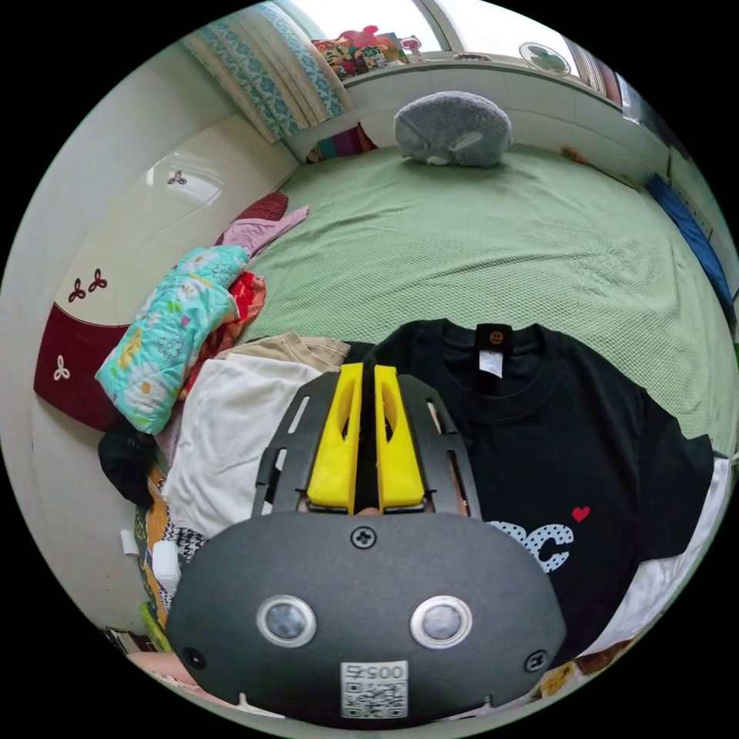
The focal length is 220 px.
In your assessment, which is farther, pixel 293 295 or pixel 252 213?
pixel 252 213

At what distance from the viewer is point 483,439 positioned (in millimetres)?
261

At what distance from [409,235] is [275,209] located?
70.6 centimetres

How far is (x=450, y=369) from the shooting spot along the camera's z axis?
0.303 meters

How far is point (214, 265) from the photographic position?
48.7 cm

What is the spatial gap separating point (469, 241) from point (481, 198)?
0.778ft

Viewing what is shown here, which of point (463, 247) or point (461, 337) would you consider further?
point (463, 247)

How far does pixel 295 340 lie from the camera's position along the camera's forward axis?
320mm

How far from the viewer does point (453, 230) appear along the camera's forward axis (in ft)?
1.353

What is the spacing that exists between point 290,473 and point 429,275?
0.405 m

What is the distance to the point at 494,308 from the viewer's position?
12.48 inches

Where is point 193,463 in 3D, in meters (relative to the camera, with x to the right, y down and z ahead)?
(-0.286, 0.141, 0.256)

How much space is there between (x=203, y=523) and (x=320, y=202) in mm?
1031

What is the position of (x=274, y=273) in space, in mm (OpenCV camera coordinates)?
(-307, -317, 592)

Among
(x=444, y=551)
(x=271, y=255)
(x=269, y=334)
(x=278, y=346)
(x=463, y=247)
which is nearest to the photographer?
(x=444, y=551)

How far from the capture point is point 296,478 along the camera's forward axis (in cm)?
6.4

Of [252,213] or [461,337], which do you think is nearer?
[461,337]

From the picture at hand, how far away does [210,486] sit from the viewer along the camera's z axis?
247mm

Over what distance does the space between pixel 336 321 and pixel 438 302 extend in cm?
19.6

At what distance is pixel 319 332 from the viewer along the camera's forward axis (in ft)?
1.369

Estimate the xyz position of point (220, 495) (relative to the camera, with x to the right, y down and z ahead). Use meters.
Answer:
(-0.228, 0.180, 0.246)

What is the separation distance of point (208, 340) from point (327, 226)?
1.605 ft

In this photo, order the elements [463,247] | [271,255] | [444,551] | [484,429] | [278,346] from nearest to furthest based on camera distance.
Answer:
[444,551] < [484,429] < [278,346] < [463,247] < [271,255]
